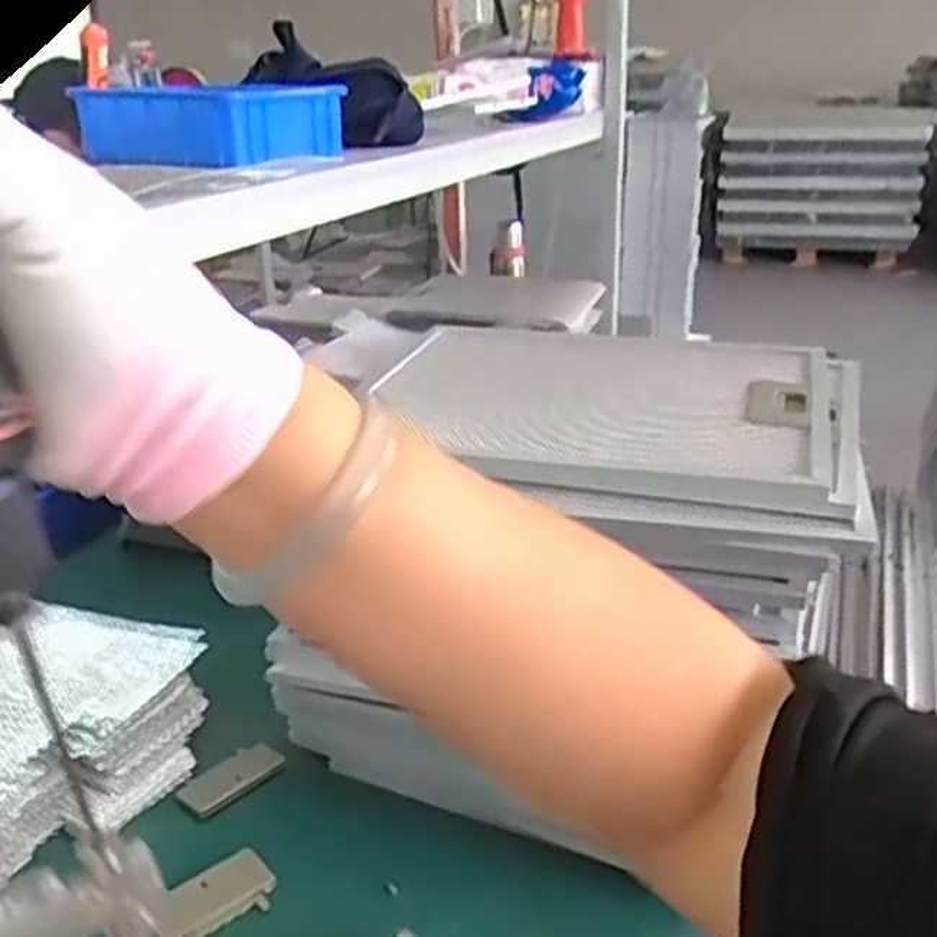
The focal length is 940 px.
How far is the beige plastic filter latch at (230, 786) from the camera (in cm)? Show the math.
Edge pixels: (184, 807), (276, 750)
True size ≈ 9.1 cm
Size in the image = √((276 - 184)² + (807 - 750)²) = 108 px
Depth = focal length · true size / size in the image = 940 · 9.1 / 108 = 79.2 cm
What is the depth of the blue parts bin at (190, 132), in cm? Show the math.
Edge pixels: (80, 126), (342, 126)
True size ≈ 27.3 cm
Size in the image = 342 - 80 = 262 px
Depth = focal length · true size / size in the image = 940 · 27.3 / 262 = 97.9 cm
